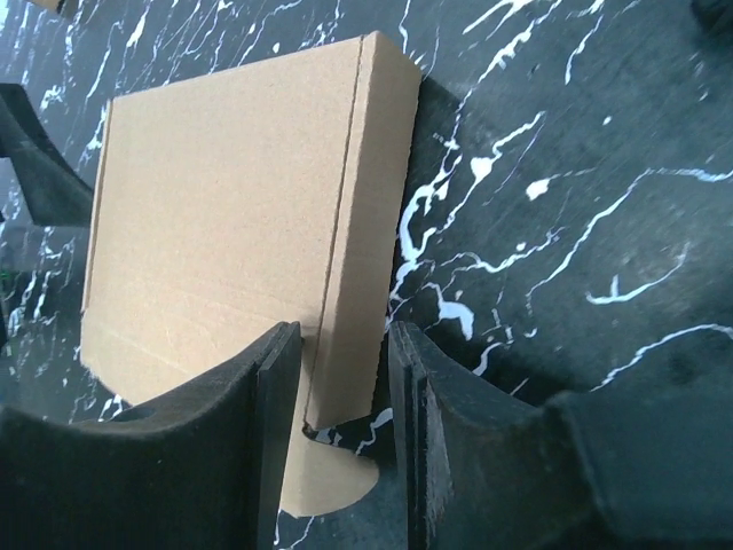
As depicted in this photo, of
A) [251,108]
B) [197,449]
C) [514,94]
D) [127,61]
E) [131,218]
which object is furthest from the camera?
[127,61]

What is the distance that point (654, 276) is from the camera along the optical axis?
0.388ft

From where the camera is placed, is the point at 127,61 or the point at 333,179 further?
the point at 127,61

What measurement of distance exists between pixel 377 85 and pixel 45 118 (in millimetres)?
446

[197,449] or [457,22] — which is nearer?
[197,449]

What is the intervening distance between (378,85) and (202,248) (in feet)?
0.329

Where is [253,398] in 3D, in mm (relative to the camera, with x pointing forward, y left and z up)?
(97, 24, -25)

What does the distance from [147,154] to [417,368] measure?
199 millimetres

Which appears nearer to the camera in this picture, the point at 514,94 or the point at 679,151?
the point at 679,151

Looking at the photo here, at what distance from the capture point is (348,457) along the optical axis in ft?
0.542

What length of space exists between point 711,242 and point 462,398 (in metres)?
0.083

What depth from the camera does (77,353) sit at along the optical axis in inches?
13.88

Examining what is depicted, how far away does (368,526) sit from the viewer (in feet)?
0.557

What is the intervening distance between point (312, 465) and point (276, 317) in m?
0.052

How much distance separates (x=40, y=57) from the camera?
1.519 ft

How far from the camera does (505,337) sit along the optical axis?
0.466ft

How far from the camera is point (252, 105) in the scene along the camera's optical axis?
0.178 m

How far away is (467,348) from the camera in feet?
0.491

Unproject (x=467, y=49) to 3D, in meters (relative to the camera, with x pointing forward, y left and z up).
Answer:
(0.157, -0.035, 0.080)

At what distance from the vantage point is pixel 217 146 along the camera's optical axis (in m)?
0.190

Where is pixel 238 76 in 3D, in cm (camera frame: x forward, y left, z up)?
(18.5, 5.3, 8.4)

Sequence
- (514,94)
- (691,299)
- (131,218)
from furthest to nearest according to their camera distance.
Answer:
(131,218) → (514,94) → (691,299)
